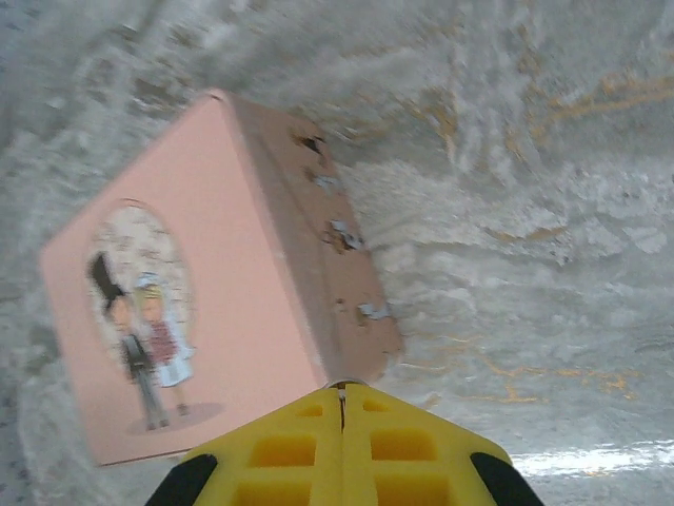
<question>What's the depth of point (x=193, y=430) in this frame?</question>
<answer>24.0 cm</answer>
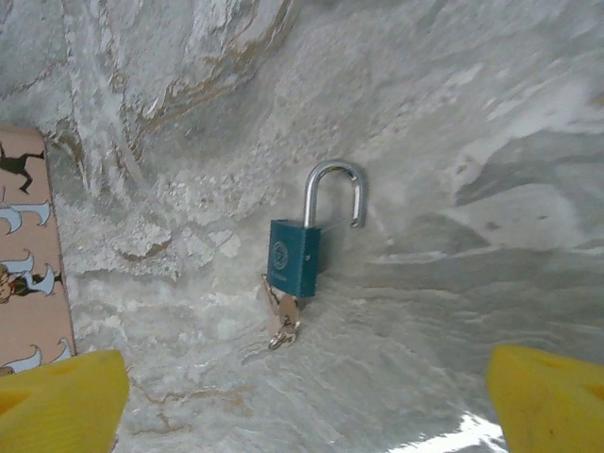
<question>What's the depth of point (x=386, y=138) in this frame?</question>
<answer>12.6 cm</answer>
